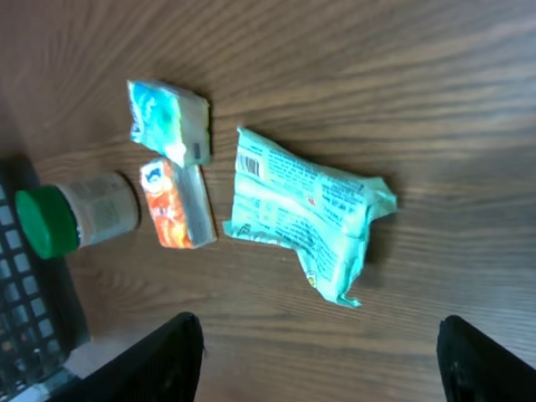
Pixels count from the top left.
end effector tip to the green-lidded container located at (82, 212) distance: 32.2 centimetres
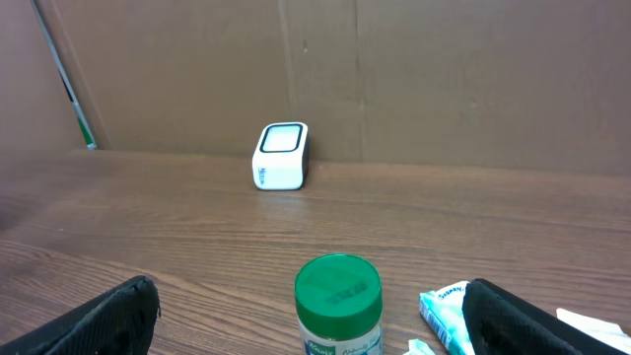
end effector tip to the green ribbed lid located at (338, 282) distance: 15.2 centimetres
